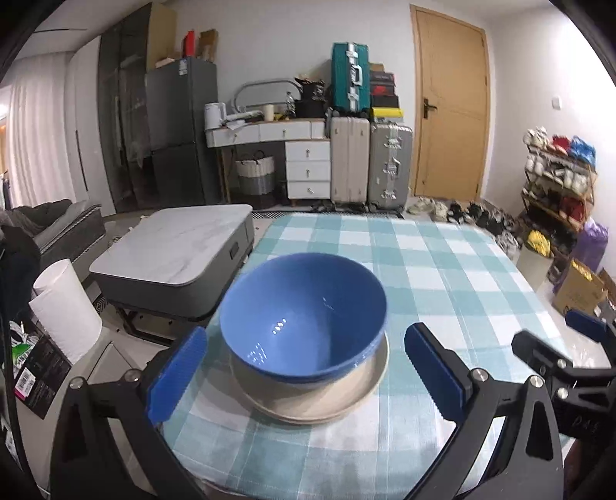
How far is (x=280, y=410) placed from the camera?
221 millimetres

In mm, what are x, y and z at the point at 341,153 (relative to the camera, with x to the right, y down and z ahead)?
(274, -774, 1666)

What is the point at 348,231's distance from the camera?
2.013 feet

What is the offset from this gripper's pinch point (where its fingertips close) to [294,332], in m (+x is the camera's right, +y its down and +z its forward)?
(-0.014, 0.060, 0.151)

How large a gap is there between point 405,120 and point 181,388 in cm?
245.5

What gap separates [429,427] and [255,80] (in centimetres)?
247.4

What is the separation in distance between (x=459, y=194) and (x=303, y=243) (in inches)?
96.50

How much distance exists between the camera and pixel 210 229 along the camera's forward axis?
0.860 metres

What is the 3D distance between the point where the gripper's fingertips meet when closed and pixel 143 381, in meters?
0.091

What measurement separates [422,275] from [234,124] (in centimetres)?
174.8

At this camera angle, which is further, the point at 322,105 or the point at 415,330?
the point at 322,105

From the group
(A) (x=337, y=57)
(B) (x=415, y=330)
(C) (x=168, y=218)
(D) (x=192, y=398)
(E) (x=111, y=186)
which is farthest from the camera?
(E) (x=111, y=186)

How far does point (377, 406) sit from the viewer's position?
0.233 m

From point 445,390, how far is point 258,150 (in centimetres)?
229.0

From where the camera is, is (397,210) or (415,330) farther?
(397,210)

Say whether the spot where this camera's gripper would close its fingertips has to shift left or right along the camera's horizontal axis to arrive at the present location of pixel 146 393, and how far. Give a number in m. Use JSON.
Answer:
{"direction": "left", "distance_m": 0.051}

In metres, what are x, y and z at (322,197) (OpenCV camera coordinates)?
(0.134, -0.476, 1.884)

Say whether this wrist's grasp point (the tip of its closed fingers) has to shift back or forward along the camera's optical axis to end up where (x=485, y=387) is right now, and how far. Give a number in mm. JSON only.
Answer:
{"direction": "back", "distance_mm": 78}

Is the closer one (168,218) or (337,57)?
(168,218)

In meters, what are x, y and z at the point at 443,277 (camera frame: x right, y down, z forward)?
(0.291, 0.047, 0.437)

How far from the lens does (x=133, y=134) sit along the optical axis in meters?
1.632

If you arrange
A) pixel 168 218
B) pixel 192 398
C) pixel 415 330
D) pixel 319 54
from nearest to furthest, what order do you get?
pixel 415 330 < pixel 192 398 < pixel 168 218 < pixel 319 54

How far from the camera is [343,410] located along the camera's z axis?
8.42 inches

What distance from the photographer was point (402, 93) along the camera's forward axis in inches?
67.35

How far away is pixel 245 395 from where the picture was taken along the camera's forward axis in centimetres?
21.9

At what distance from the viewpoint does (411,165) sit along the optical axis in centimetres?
209.8

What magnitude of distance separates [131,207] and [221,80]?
5.423 ft
